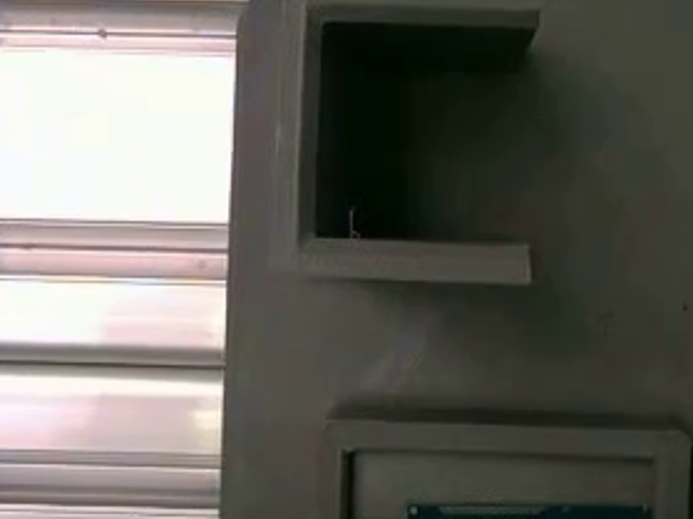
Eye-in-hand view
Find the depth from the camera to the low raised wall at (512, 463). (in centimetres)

15.5 cm

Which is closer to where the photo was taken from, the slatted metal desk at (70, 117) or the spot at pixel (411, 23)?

the spot at pixel (411, 23)

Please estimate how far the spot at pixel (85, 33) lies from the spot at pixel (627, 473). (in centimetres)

11.9 cm

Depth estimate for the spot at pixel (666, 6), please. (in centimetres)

15.8 cm

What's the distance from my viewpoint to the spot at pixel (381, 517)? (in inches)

6.2 in

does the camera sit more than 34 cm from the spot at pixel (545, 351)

no

